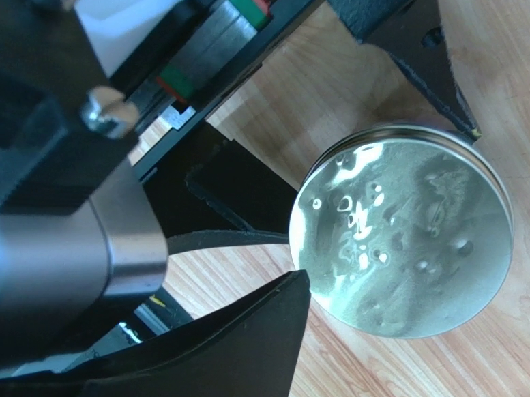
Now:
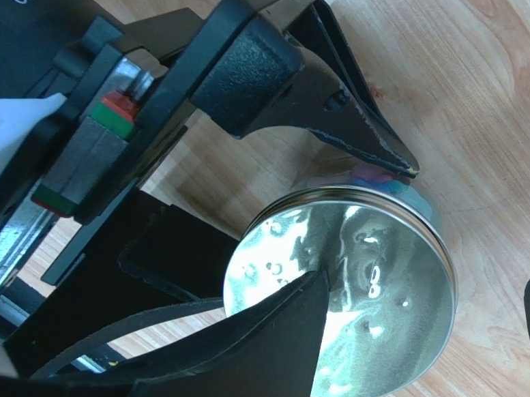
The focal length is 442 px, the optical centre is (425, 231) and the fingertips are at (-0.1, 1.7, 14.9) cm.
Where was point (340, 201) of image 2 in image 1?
[415, 140]
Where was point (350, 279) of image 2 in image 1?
[414, 219]
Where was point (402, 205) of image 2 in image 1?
[474, 153]
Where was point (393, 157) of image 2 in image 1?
[464, 113]
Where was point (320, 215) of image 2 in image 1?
[393, 152]
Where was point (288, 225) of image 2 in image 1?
[359, 161]
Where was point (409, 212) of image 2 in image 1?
[480, 161]
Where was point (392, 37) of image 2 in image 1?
out of view
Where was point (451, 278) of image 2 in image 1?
[511, 232]
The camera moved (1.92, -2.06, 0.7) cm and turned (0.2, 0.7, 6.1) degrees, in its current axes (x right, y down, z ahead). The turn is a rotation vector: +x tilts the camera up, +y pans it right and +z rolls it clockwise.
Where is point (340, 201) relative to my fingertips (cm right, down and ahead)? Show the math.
Match in image 1: (415, 140)
Lens distortion: small
Without the rotation = (415, 140) rotated by (-0.2, -0.7, -6.1) degrees = (400, 143)
Parallax in x = 400 − 340 = 60 px
Pixels from centre = 400 − 425 = -25 px
Depth = (focal length × move right − pixels from centre × move ahead) / parallax = (442 × 1.92 − (-25) × 0.7) / 60 = (848.64 − (-17.5)) / 60 = 866.14 / 60 = 14.4 cm
Right of the camera = (x − centre x) × depth / focal length = (340 − 425) × 14.4 / 442 = -2.8 cm
Down from the camera = (y − centre y) × depth / focal length = (201 − 231) × 14.4 / 442 = -1.0 cm
From the fingertips = (right, down, depth) − fingertips = (-2.8, -1.0, 14.4) − (-0.1, 1.7, 14.9) = (-2.7, -2.7, -0.5) cm
Would the fingertips close on that exact spot? no
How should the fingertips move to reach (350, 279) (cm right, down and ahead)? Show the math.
Match in image 1: (414, 219)
Lens distortion: small
Without the rotation = (414, 219) rotated by (-0.2, -0.7, -6.1) degrees = (407, 222)
Parallax in x = 407 − 350 = 57 px
Pixels from centre = 407 − 425 = -18 px
Depth = (focal length × move right − pixels from centre × move ahead) / parallax = (442 × 1.92 − (-18) × 0.7) / 57 = (848.64 − (-12.6)) / 57 = 861.24 / 57 = 15.1 cm
Right of the camera = (x − centre x) × depth / focal length = (350 − 425) × 15.1 / 442 = -2.6 cm
Down from the camera = (y − centre y) × depth / focal length = (279 − 231) × 15.1 / 442 = 1.6 cm
From the fingertips = (right, down, depth) − fingertips = (-2.6, 1.6, 15.1) − (-0.1, 1.7, 14.9) = (-2.5, -0.1, 0.2) cm
Would the fingertips close on that exact spot? maybe
